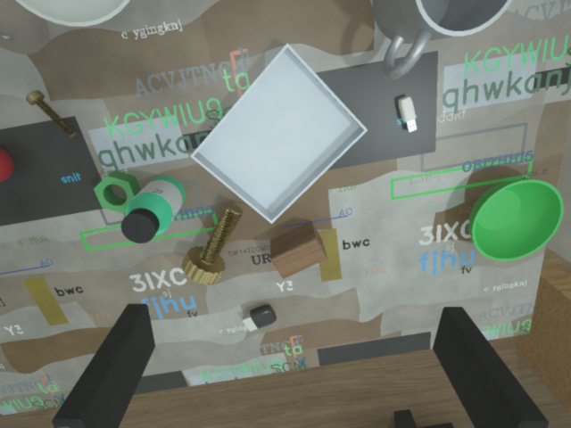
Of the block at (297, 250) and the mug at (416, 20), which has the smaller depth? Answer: mug
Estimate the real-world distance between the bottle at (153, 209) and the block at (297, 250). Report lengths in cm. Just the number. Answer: 15.4
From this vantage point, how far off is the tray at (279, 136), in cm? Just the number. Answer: 35.4
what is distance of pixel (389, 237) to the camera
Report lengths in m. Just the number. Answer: 0.415
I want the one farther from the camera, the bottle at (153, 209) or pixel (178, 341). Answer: pixel (178, 341)
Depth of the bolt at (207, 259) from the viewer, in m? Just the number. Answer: 0.378
